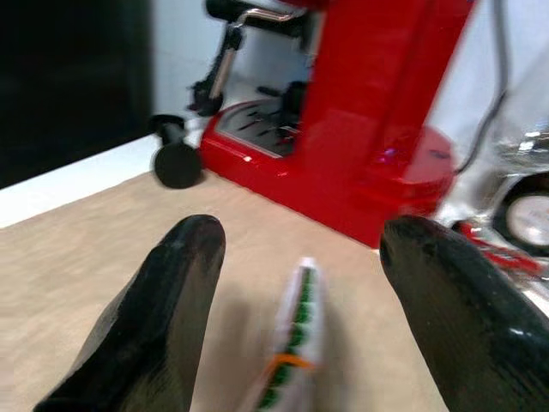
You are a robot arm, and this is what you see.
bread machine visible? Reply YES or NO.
NO.
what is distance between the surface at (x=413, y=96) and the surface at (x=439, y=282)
238 millimeters.
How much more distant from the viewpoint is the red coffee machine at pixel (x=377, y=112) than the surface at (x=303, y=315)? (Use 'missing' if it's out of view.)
39 millimeters.
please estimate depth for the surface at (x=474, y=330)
63 millimeters.
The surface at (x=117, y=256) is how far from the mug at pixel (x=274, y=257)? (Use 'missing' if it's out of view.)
missing
